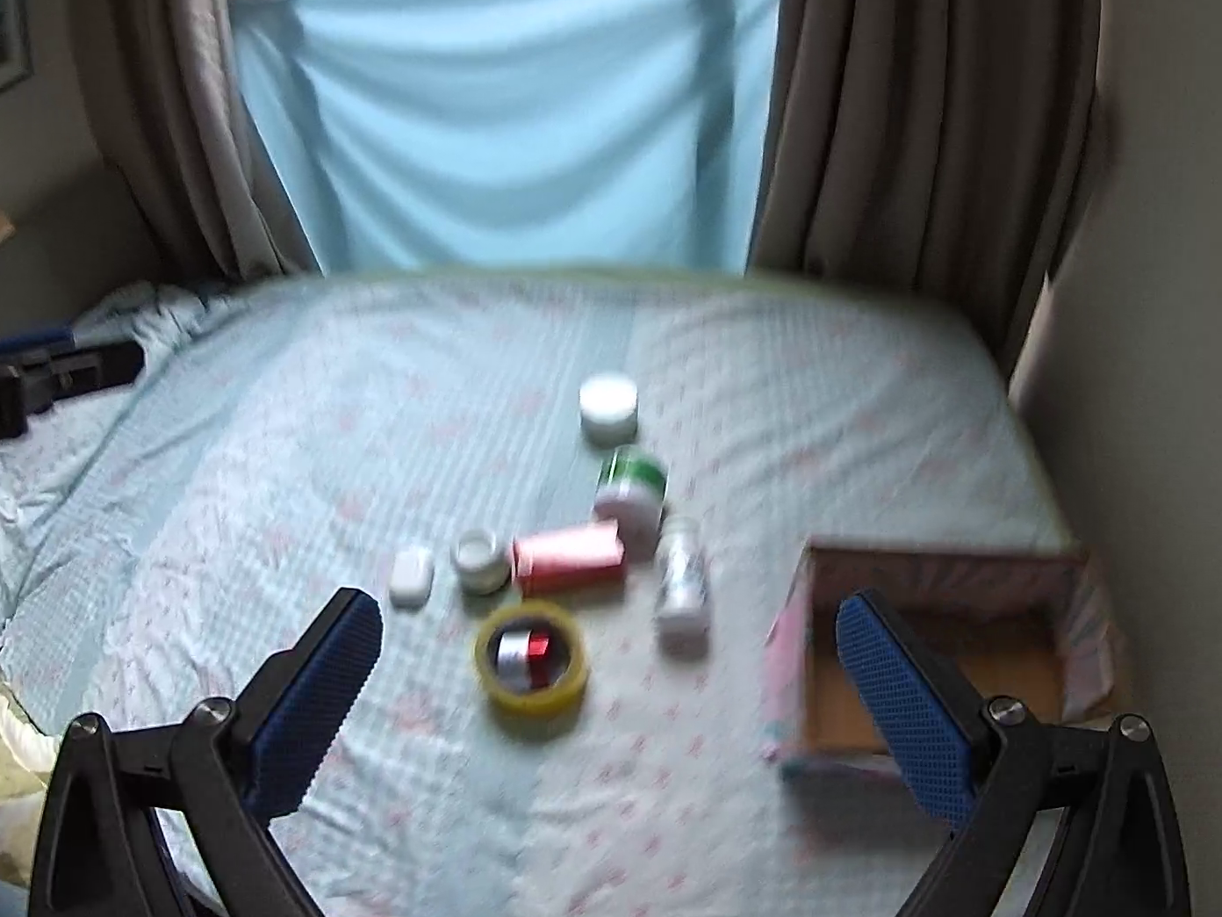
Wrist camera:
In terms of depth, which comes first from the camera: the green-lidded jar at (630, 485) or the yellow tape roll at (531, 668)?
the yellow tape roll
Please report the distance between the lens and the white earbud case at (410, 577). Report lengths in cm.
50.7cm
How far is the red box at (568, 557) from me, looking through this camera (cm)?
49.4cm
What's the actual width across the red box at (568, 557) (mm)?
58mm
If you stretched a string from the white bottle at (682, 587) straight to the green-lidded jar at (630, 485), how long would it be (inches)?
4.5in
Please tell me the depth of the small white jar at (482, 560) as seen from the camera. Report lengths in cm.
48.8cm
